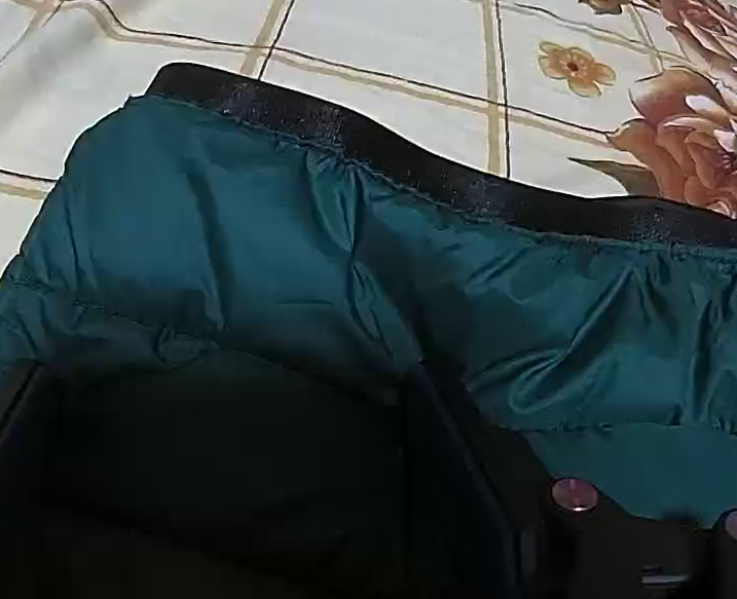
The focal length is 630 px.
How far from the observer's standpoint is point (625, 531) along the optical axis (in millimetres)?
74

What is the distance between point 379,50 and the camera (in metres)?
0.275

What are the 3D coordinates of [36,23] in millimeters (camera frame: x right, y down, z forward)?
(-139, -117, 223)

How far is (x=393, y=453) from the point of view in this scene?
119 mm

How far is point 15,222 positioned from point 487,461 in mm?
174

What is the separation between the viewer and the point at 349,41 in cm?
27.4

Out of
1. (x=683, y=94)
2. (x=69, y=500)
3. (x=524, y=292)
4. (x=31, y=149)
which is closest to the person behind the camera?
(x=69, y=500)

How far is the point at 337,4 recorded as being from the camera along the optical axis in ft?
0.948

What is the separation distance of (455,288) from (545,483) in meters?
0.053

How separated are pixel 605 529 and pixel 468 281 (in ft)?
0.217

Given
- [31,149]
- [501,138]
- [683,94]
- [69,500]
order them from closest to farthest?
[69,500], [31,149], [501,138], [683,94]

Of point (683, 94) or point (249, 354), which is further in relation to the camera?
point (683, 94)

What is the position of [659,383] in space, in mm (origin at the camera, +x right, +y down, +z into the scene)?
(70, 22, 139)

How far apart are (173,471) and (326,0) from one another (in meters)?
0.255

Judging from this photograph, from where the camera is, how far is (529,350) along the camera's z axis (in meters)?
0.133

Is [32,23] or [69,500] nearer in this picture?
[69,500]

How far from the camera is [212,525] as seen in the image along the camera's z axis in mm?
108

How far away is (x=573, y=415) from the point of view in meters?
0.138

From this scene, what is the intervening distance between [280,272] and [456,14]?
0.791ft

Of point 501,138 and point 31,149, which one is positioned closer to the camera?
point 31,149

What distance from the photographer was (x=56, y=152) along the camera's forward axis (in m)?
0.205

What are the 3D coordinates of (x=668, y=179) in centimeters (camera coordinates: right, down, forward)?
(14.0, -4.9, 26.3)

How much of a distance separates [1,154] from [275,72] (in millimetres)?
118
